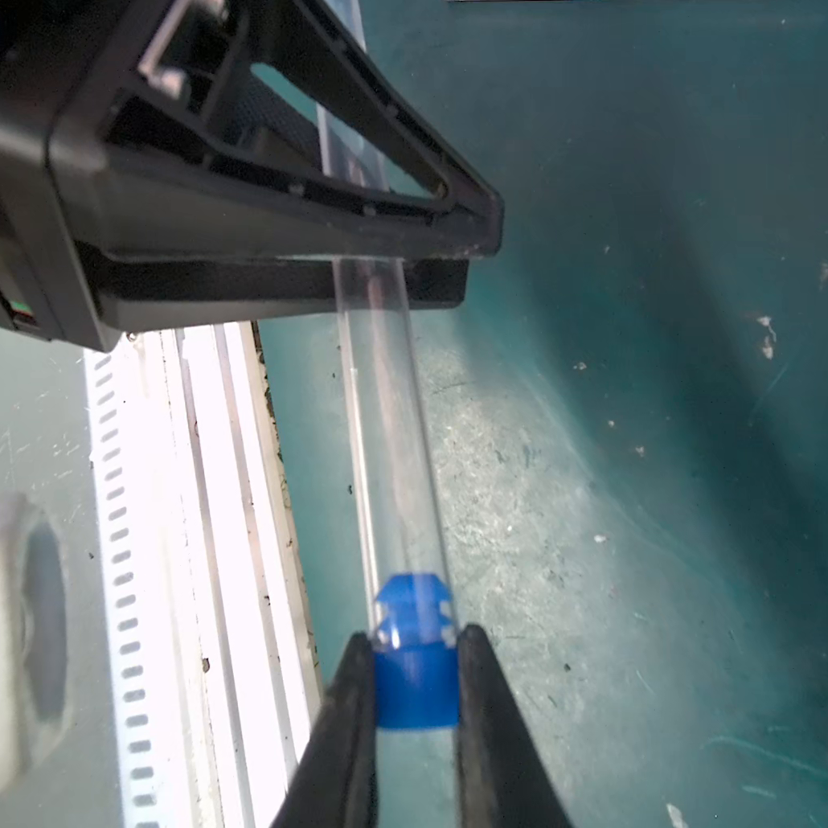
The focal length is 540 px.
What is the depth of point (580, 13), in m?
0.218
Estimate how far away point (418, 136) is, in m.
0.122
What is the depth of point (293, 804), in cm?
6.6
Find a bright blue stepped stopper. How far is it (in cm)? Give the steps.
Location: (415, 684)
Opposite edges: (375, 653), (455, 650)
Size in the image = sqrt((455 - 375)**2 + (653 - 650)**2) = 80 px
Physical size ~ 1.3 cm
Distance = focal length * physical size / size in the image = 540 * 1.3 / 80 = 8.8 cm
